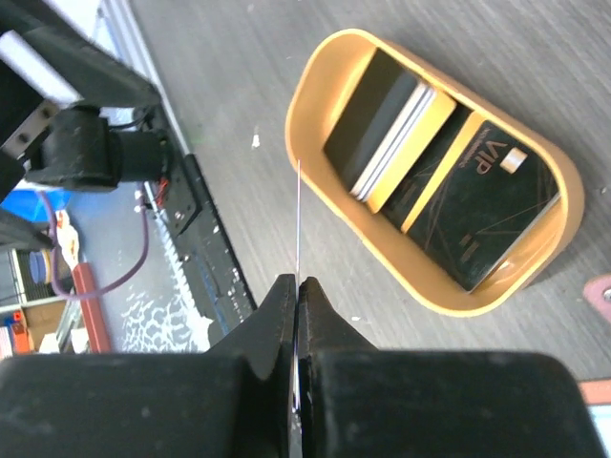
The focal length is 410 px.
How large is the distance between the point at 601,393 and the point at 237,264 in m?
0.331

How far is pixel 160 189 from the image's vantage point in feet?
1.736

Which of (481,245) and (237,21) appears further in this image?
(237,21)

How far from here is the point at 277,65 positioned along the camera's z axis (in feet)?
1.197

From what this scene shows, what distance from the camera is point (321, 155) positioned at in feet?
1.036

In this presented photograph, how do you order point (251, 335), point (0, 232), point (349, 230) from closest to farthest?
point (251, 335) < point (0, 232) < point (349, 230)

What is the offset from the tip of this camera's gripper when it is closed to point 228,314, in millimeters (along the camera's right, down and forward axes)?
(-82, 76, 311)

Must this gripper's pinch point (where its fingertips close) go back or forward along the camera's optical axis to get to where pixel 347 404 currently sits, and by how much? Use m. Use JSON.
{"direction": "back", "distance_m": 0.117}

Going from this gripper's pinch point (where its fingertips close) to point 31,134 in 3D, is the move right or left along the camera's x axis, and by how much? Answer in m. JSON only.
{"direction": "left", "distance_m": 0.155}

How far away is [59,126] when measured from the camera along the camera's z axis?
41.6cm

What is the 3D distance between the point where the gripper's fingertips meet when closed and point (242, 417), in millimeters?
108

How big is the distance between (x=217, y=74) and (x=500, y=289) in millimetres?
350

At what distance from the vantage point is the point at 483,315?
25.2cm

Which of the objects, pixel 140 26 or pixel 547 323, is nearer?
pixel 547 323

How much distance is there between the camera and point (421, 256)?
0.262 metres

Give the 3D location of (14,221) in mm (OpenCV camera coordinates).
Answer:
(-118, -3, 166)

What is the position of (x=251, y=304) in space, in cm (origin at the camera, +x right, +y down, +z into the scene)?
(-5.6, 7.9, 42.9)

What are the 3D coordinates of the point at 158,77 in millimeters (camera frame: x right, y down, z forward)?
(-188, -194, 529)

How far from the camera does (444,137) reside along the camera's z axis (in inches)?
9.59

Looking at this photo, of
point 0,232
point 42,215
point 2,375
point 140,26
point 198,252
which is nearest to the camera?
point 2,375

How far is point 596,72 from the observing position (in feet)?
0.654

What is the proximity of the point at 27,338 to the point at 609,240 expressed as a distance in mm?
3903

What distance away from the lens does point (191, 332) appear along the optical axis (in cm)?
52.3

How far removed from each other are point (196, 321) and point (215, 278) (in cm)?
7.5

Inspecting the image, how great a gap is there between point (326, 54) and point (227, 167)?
196mm

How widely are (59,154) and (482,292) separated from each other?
0.409 metres
